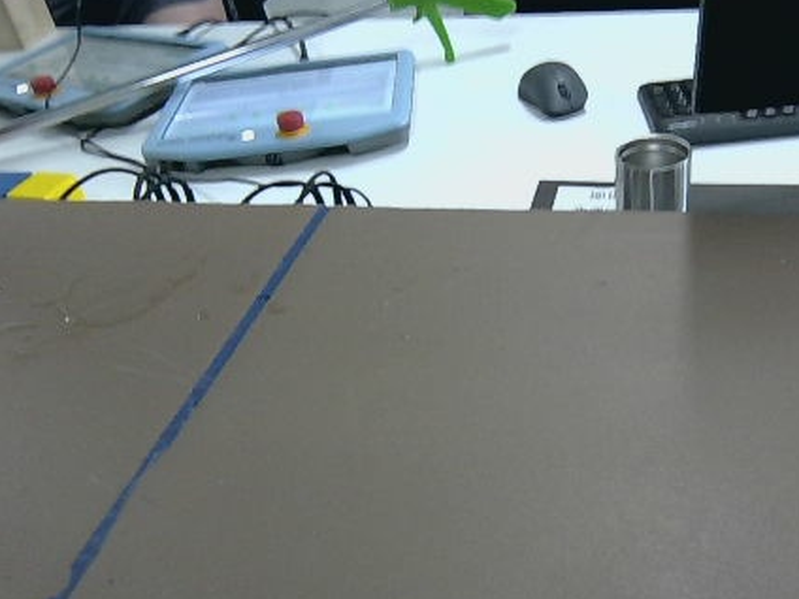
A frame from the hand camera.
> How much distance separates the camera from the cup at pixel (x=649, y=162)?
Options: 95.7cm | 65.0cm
65.0cm
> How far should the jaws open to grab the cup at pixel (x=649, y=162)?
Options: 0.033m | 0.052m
0.052m
